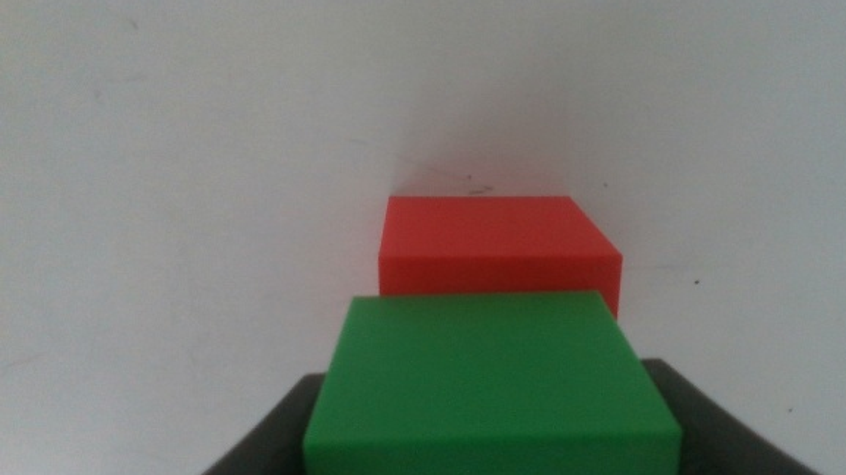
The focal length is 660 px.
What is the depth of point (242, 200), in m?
0.169
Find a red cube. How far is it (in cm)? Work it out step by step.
Position in the image: (519, 242)
Endpoints: (383, 237), (620, 258)
Span in the image = √((620 − 383)² + (258 − 237)²) = 238 px
True span ≈ 5.1 cm
Depth = focal length × true span ÷ span in the image = 660 × 5.1 ÷ 238 = 14.1 cm
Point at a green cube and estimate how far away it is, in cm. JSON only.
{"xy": [493, 411], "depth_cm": 9.2}
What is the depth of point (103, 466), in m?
0.186
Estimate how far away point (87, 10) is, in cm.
15.2
